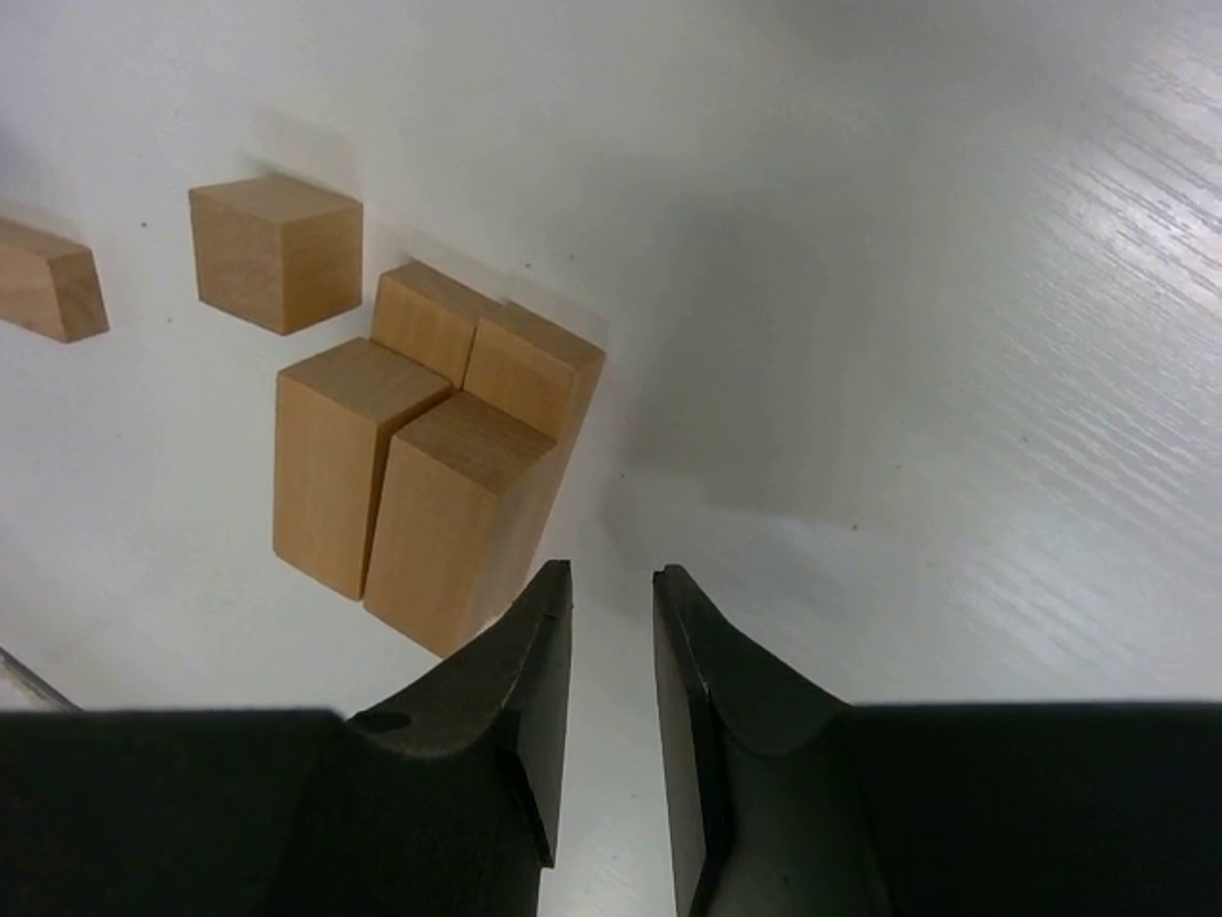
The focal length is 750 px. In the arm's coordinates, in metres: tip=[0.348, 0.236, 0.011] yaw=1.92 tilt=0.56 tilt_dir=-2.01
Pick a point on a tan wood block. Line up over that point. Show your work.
Tan wood block: at (48, 272)
Spot straight below the gripper: (660, 512)
Offset right in the picture ≈ -0.172 m
Offset up in the picture ≈ 0.044 m
Picture right, in the arm's axes = (cos(yaw), sin(yaw)) = (cos(1.92), sin(1.92)) = (-0.342, 0.940)
Picture up, in the arm's axes = (-sin(yaw), cos(yaw)) = (-0.940, -0.342)
Move = offset right × picture right + offset up × picture up = -0.172 × (-0.342, 0.940) + 0.044 × (-0.940, -0.342) = (0.017, -0.177) m
Target = tip + move = (0.348, 0.236) + (0.017, -0.177) = (0.365, 0.059) m
Length of the move = √(0.017² + (-0.177)²) = 0.178 m
Lined up already (within 0.02 m)? 0.178 ≥ 0.02, so no
